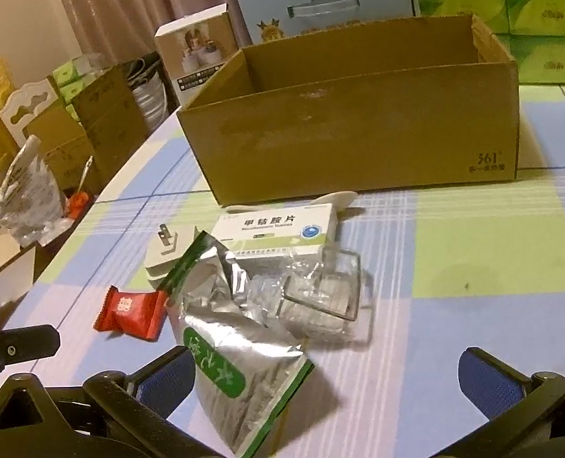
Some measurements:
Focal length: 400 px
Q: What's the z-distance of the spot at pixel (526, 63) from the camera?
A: 488 millimeters
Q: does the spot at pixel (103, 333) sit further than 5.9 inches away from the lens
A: yes
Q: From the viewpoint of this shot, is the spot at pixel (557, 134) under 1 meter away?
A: yes
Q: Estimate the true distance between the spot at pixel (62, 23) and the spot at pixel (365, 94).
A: 1996 millimeters
